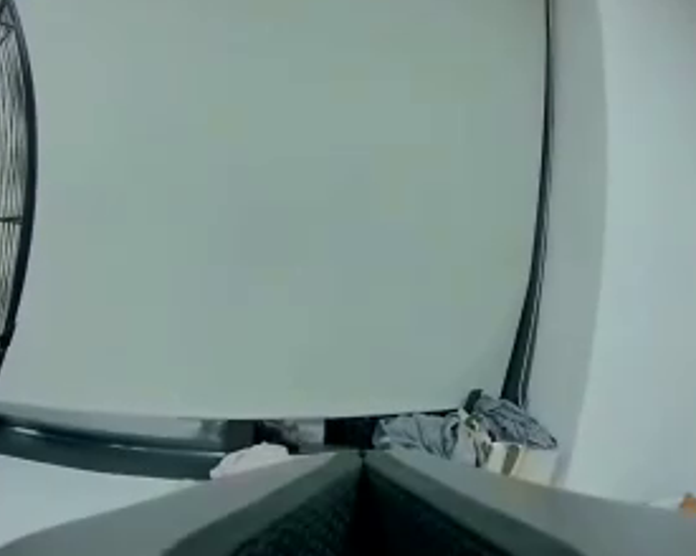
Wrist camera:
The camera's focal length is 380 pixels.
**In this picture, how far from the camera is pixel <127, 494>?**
77.9 cm

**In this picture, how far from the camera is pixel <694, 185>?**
100.1 cm

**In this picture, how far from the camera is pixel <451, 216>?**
99.4 cm

